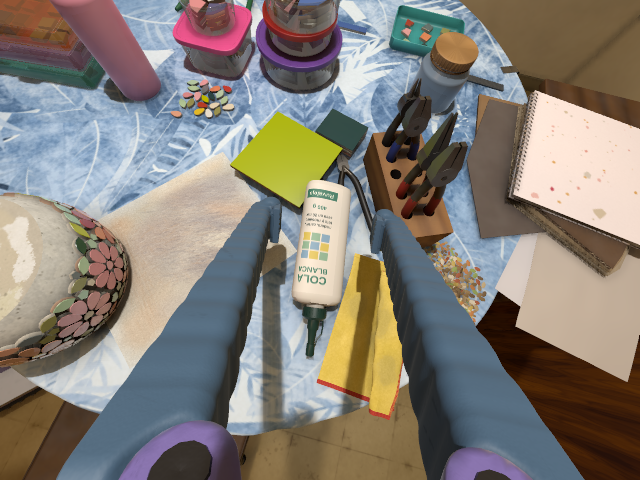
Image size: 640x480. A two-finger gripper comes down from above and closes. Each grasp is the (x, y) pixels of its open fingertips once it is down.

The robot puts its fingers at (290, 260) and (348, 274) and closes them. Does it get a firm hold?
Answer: Yes

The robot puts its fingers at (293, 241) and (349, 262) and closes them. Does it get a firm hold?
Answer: Yes

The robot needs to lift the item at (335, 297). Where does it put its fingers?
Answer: [[289, 262], [350, 270]]

